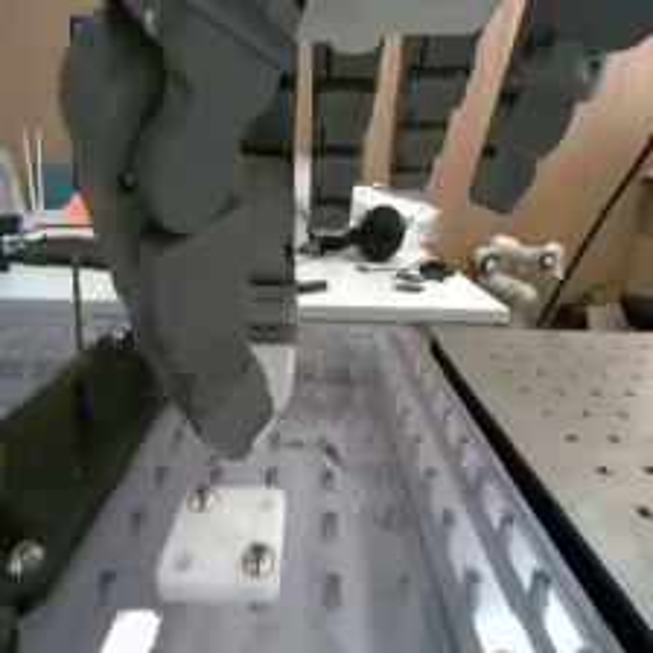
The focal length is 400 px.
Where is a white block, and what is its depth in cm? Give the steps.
Position in the image: (202, 558)
Endpoints: (167, 545), (281, 545)
Size in the image = 281 − 167 = 114 px
Actual size ≈ 3.8 cm
Distance = focal length × actual size / size in the image = 400 × 3.8 / 114 = 13.3 cm
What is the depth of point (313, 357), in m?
0.290
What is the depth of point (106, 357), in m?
0.252
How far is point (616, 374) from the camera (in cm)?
29.0
